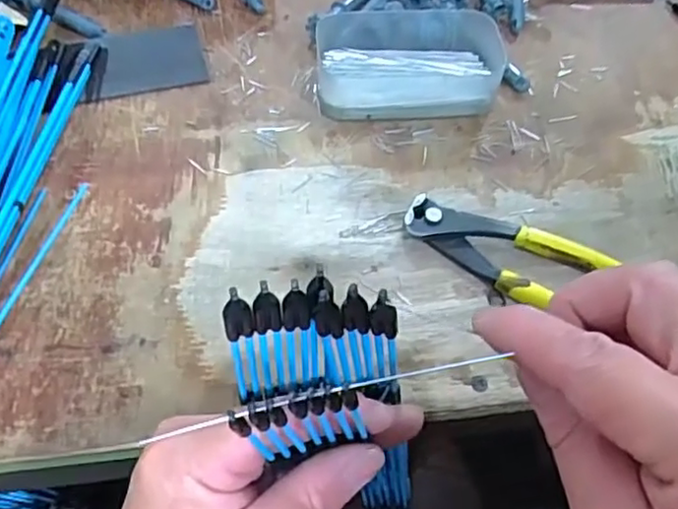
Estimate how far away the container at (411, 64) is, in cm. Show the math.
Edge pixels: (316, 67), (508, 61)
Real size ≈ 12.8 cm
Size in pixels = √((508 - 316)² + (67 - 61)²) = 192 px
Focal length ≈ 650 px
Depth = focal length × real size / size in pixels = 650 × 12.8 / 192 = 43.3 cm
